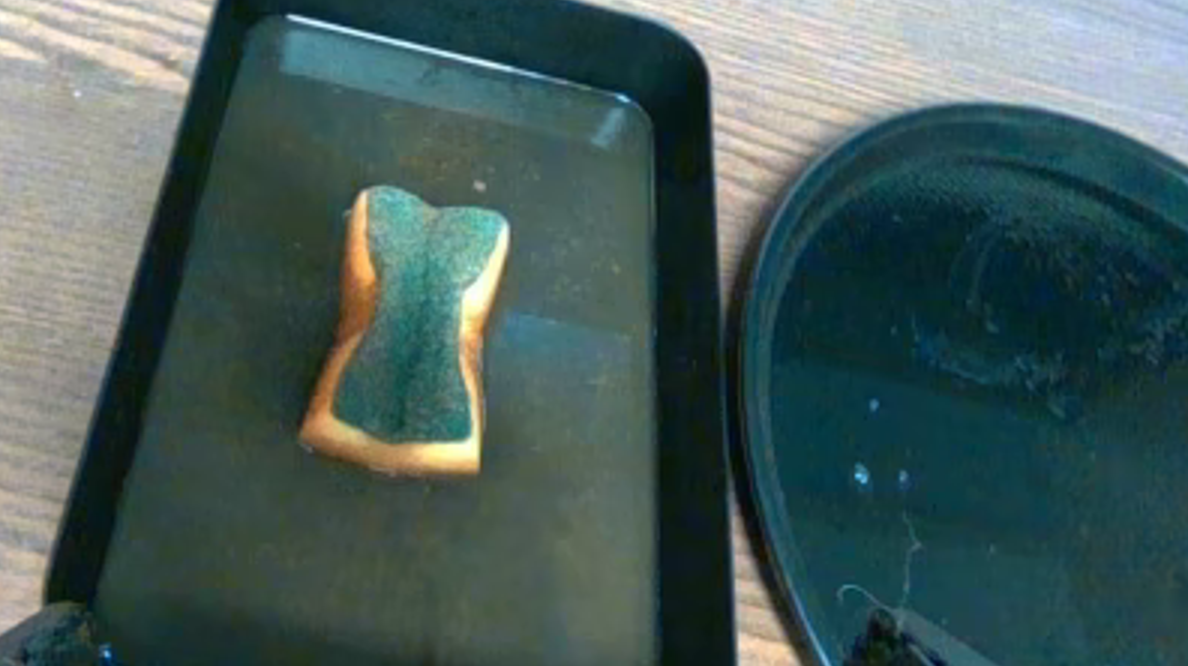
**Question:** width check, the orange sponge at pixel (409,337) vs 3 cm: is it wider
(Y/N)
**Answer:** Y.

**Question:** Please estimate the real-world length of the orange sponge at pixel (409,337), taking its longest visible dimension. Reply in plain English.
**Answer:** The object referred to as the orange sponge at pixel (409,337) is roughly 8.8 cm long.

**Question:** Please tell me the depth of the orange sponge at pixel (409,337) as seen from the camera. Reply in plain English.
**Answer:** Measured from the camera, the orange sponge at pixel (409,337) is 30.1 cm away.

